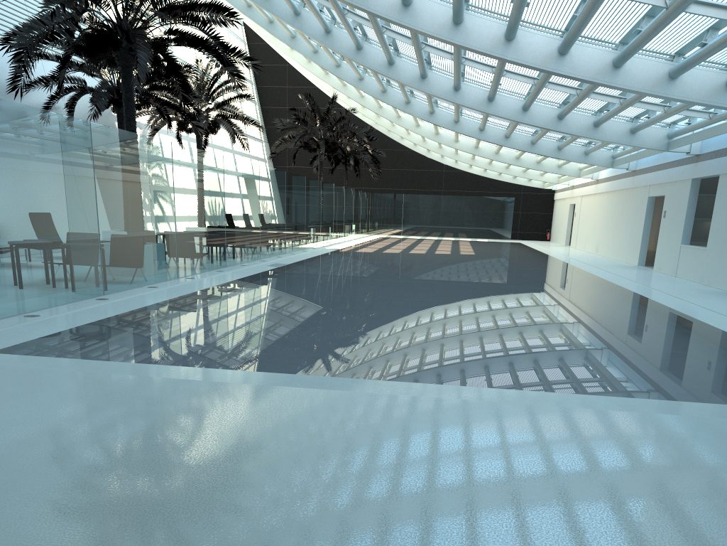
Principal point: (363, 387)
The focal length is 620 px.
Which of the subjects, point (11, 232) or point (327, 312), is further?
point (327, 312)

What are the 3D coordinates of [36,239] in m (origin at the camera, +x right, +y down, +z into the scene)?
(-4.44, -2.02, 8.41)

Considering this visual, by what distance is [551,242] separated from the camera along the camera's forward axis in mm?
39746

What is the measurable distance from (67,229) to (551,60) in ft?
28.0

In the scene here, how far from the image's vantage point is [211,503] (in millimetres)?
3180

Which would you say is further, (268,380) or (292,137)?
(292,137)

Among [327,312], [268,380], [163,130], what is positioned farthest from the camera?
[163,130]

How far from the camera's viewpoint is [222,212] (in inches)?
592

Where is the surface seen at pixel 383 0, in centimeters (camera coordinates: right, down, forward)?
(36, -685, 1094)

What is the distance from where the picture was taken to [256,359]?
6.43 meters

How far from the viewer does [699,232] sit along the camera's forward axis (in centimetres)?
1846

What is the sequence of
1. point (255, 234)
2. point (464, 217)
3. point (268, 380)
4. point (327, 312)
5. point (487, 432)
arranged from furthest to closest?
point (464, 217)
point (255, 234)
point (327, 312)
point (268, 380)
point (487, 432)

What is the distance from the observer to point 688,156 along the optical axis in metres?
17.0

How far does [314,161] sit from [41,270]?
108 ft

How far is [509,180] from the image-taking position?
39.7m

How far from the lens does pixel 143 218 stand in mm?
11238

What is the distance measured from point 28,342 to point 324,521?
17.4 feet

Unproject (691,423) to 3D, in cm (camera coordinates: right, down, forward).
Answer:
(250, 27, 472)

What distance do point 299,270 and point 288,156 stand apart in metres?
28.9

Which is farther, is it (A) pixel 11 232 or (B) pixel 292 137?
(B) pixel 292 137

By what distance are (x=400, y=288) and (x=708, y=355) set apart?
6.60m

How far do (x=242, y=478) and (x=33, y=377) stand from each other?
115 inches

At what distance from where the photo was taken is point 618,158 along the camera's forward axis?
72.3 feet
